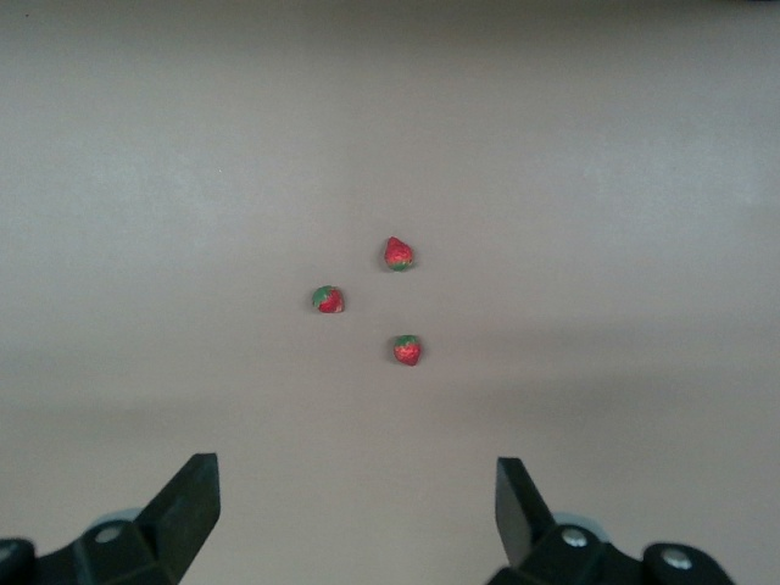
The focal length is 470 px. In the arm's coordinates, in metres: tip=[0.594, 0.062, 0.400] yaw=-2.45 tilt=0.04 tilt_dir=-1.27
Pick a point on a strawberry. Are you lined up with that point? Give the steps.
Strawberry: pixel (399, 256)
Going straight down, the gripper lands at: (376, 316)
Error right in the picture ≈ 0.027 m
Error up in the picture ≈ 0.071 m
Picture right, in the arm's axes = (cos(yaw), sin(yaw)) = (cos(-2.45), sin(-2.45)) = (-0.770, -0.638)
Picture up, in the arm's axes = (-sin(yaw), cos(yaw)) = (0.638, -0.770)
Move = error right × picture right + error up × picture up = 0.027 × (-0.770, -0.638) + 0.071 × (0.638, -0.770) = (0.025, -0.072) m
Goal = tip + move = (0.594, 0.062) + (0.025, -0.072) = (0.619, -0.010) m
Distance to move = √(0.025² + (-0.072)²) = 0.076 m
Lined up (within 0.02 m)? 0.076 ≥ 0.02, so no
